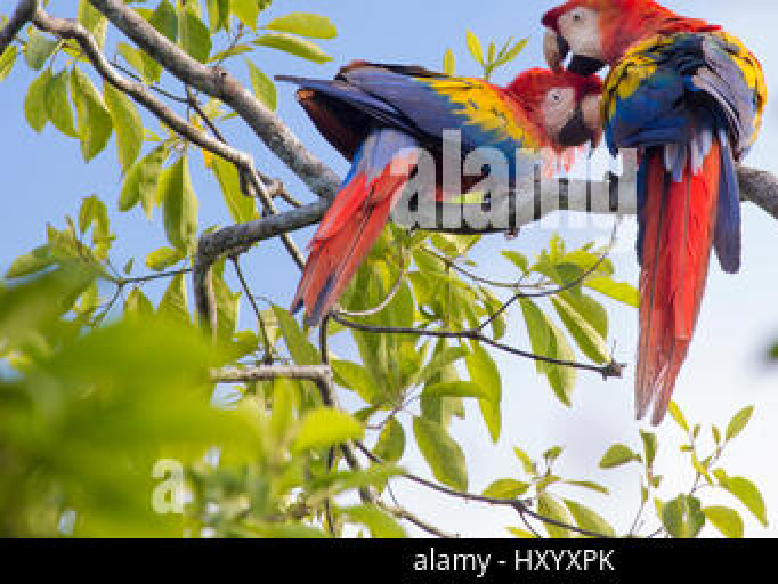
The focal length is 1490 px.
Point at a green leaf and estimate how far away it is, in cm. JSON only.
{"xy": [550, 350], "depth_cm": 256.5}
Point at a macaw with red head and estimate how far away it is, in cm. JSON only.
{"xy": [676, 156], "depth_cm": 233.9}
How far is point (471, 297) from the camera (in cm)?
262.6
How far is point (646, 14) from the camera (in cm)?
291.6
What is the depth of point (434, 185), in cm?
262.0
